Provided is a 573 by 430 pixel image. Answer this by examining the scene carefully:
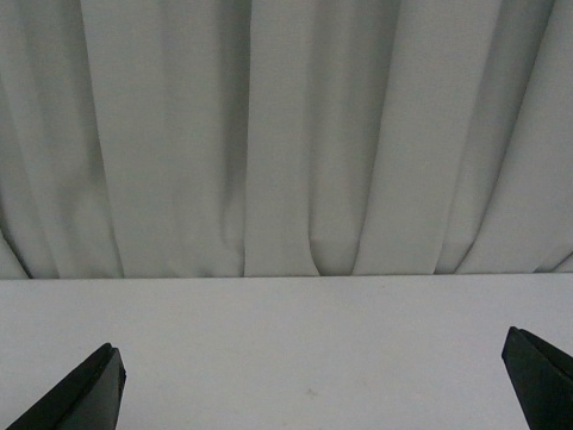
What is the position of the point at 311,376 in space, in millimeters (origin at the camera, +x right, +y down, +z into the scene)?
(23, 151, 435)

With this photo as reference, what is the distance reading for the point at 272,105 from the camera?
427 mm

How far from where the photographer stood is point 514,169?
0.487 metres

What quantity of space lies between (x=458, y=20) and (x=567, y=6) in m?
0.088

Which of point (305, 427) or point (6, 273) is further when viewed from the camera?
point (6, 273)

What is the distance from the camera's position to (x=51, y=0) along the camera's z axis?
390 mm

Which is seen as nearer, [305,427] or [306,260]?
[305,427]

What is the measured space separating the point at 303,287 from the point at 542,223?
0.269 meters

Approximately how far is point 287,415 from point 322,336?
10.7 centimetres

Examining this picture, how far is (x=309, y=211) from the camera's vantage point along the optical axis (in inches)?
20.13

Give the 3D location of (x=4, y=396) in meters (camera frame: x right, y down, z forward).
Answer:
(-0.255, 0.163, 0.401)

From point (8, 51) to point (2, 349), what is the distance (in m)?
0.285

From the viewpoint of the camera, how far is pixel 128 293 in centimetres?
53.7

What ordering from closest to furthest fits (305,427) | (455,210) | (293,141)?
(305,427) < (293,141) < (455,210)

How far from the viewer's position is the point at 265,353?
1.508 ft

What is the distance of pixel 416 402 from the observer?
0.413 meters

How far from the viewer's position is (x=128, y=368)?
17.16 inches

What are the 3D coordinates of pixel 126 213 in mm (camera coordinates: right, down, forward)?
(-170, -1, 496)

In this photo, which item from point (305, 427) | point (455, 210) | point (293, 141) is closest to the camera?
point (305, 427)

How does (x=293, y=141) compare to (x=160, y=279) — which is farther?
(x=160, y=279)

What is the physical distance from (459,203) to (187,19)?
0.327 meters

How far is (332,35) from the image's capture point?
0.421m

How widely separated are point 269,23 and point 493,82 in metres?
0.216
